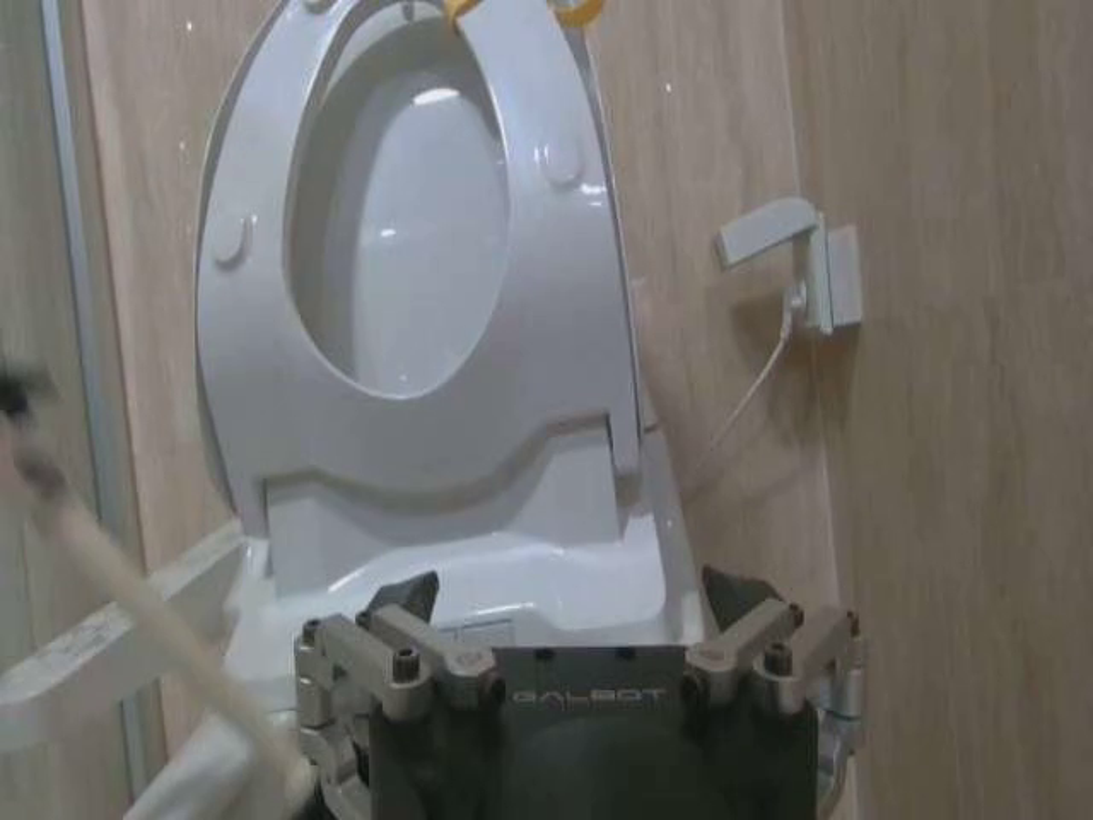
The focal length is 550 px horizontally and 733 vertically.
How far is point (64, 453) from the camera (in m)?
0.805
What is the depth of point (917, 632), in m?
0.584
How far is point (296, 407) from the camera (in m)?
0.479
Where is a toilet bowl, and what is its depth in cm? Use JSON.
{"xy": [422, 400], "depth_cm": 46.4}
